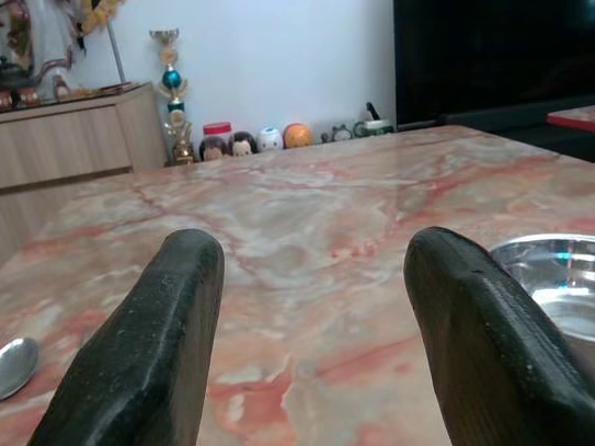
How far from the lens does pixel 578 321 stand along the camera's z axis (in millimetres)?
333

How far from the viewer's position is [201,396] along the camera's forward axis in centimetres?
7.8

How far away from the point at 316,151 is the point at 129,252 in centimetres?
51.1

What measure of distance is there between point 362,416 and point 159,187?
0.680 meters

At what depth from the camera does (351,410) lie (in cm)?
28.8

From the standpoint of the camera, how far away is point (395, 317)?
376mm

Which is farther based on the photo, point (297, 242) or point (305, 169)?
point (305, 169)

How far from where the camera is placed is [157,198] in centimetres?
79.1

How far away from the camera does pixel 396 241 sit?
51.3cm

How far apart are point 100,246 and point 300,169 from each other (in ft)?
1.299

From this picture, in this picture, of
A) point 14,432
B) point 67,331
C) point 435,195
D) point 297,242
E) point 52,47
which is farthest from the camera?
point 52,47

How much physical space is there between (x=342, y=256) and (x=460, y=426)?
0.417 m

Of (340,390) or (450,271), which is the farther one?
(340,390)

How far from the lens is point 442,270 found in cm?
8.7

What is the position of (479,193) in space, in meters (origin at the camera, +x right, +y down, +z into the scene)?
(0.255, -0.041, 0.626)

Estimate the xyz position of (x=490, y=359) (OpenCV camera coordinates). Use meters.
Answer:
(0.028, 0.020, 0.065)

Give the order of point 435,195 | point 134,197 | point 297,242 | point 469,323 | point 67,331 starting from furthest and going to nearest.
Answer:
point 134,197 → point 435,195 → point 297,242 → point 67,331 → point 469,323

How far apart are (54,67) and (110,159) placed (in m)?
0.424

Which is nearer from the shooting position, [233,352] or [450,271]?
[450,271]

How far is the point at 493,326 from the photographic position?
0.066 m

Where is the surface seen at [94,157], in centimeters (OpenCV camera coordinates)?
(-49.4, -16.0, 106.0)

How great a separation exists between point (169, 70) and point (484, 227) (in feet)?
4.304

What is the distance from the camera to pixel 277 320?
38.8 centimetres
